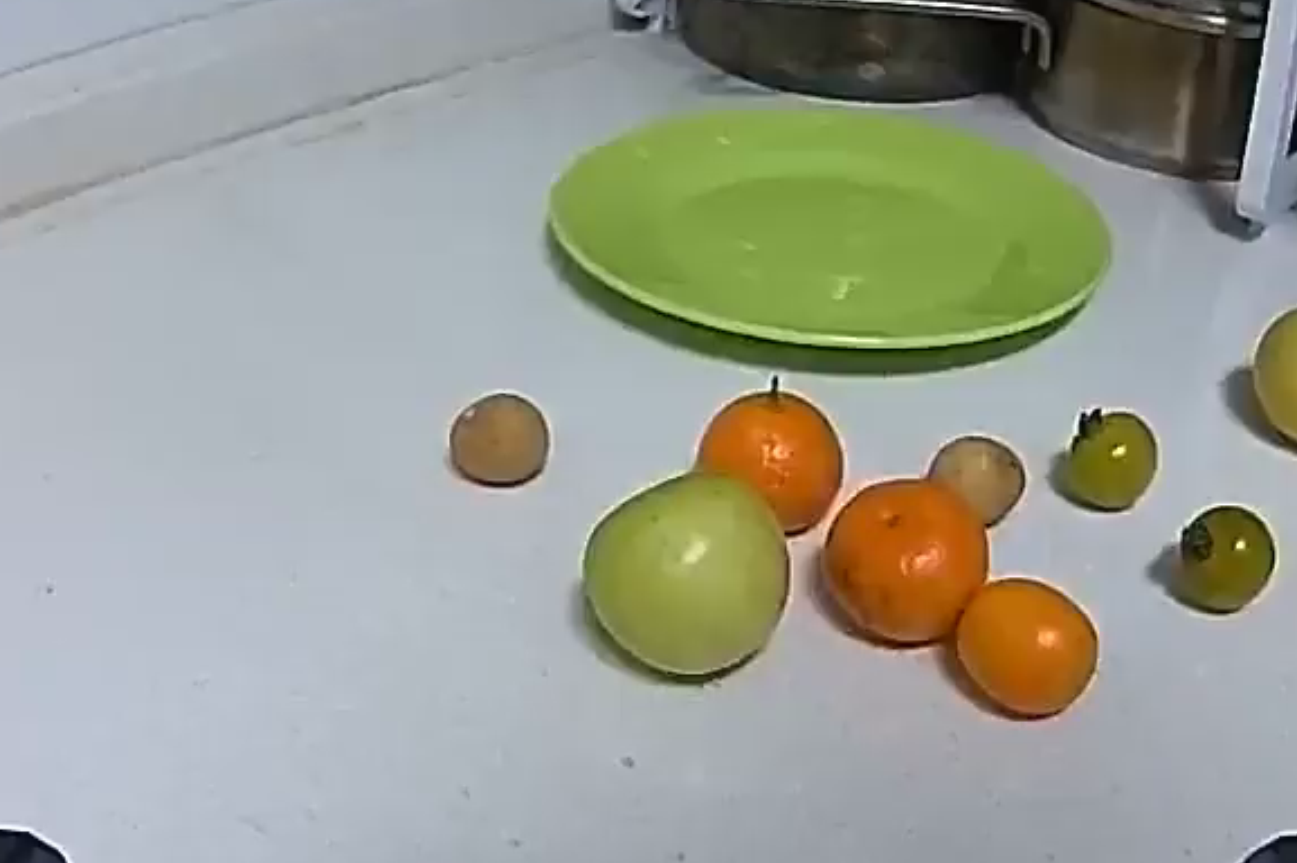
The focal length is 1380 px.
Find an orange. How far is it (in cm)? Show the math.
Pixel: (898, 560)
Opposite edges: (857, 627), (948, 491)
Apparent size = sqrt((948 - 857)^2 + (627 - 491)^2) = 164 px
Physical size: about 4.1 cm
Depth = focal length * physical size / apparent size = 1380 * 4.1 / 164 = 34.5 cm
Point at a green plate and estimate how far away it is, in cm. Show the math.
Pixel: (785, 228)
Opposite edges: (551, 228), (1107, 228)
Apparent size = 1107 - 551 = 556 px
Physical size: about 22.3 cm
Depth = focal length * physical size / apparent size = 1380 * 22.3 / 556 = 55.3 cm
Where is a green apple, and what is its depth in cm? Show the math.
Pixel: (686, 571)
Opposite edges: (598, 624), (781, 533)
Apparent size = sqrt((781 - 598)^2 + (624 - 533)^2) = 204 px
Physical size: about 4.9 cm
Depth = focal length * physical size / apparent size = 1380 * 4.9 / 204 = 33.1 cm
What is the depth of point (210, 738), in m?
0.32
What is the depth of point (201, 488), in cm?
40.8
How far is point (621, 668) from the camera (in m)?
0.35
